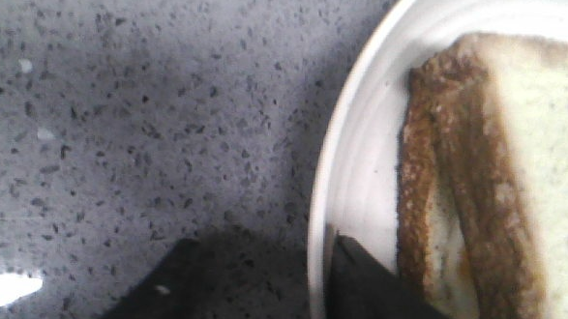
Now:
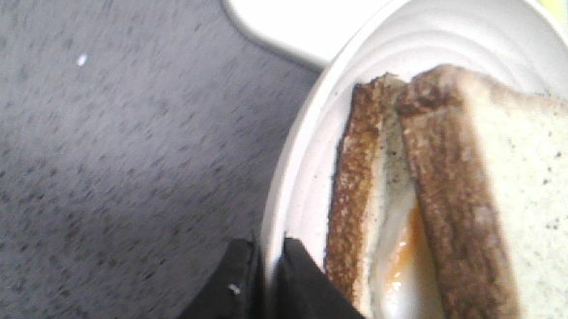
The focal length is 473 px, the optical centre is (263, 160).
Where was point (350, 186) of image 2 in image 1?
moved
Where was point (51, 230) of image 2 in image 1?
[220, 179]
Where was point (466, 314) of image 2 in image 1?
moved
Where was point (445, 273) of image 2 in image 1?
moved
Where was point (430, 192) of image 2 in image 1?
moved
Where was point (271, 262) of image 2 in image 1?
moved
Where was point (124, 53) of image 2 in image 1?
out of view
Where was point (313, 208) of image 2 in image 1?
moved
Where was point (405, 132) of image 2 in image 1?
moved
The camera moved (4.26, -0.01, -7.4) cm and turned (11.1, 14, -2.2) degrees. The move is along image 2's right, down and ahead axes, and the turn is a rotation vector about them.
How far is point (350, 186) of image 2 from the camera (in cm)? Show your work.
In image 1: it moved, so can't triangulate
Depth by eye ~ 16.1 cm
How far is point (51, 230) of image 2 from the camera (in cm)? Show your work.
In image 1: (220, 179)
Lens distortion: small
With the camera's turn undone = (220, 179) rotated by (-11.1, -14, 2.2) degrees = (92, 273)
Disparity in y = 273 - 230 = 43 px
Pixels from centre = 273 - 160 = 113 px
Depth = (focal length * move down - pixels from centre * move ahead) / disparity = (473 * (-0.01) - 113 * (-7.4)) / 43 = (-4.73 - (-836.2)) / 43 = 831.47 / 43 = 19.3 cm
